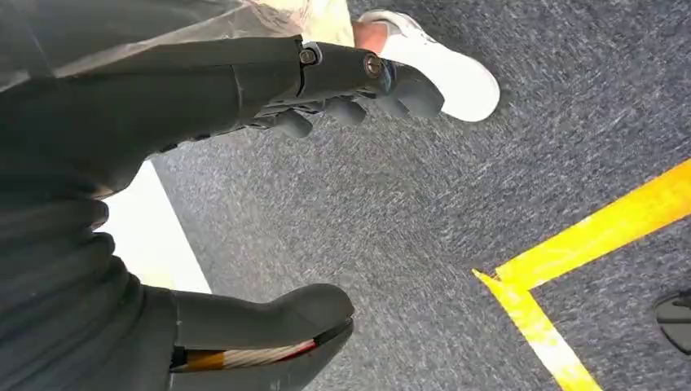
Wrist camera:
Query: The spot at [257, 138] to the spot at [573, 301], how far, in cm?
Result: 88.1 cm
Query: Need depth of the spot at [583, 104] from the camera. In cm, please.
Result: 52.2 cm
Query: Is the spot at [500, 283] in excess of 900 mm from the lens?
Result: Nope
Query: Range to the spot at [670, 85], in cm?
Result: 45.9 cm
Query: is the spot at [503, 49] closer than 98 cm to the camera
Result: Yep
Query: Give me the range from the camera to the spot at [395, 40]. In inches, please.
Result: 22.7 in
